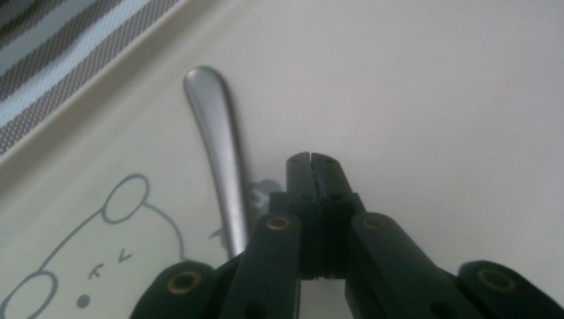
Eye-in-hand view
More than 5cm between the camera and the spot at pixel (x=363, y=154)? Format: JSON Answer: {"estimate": true}
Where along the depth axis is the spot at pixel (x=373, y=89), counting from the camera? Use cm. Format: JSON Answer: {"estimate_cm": 13.4}
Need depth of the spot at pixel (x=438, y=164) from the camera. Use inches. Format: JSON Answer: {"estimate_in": 4.9}
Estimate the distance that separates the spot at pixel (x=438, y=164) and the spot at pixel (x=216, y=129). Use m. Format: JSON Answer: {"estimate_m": 0.097}
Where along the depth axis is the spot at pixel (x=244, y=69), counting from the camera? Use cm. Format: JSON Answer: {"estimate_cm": 13.4}
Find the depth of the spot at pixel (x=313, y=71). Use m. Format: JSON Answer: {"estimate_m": 0.135}
